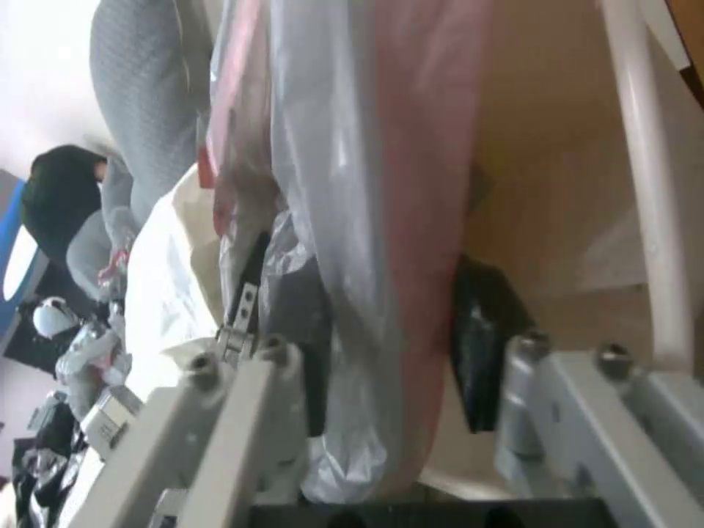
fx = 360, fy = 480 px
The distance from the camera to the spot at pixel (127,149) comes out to 677 mm.
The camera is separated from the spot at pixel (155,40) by 586 mm.
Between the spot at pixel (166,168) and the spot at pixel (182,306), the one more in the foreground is the spot at pixel (182,306).
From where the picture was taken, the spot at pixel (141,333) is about 464 mm away.
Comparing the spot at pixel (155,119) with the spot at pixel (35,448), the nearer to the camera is the spot at pixel (155,119).
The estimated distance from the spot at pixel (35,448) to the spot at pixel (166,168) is 628 mm.
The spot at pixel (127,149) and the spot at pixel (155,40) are 179 mm apart.
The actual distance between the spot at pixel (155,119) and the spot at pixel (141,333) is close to 296 mm.
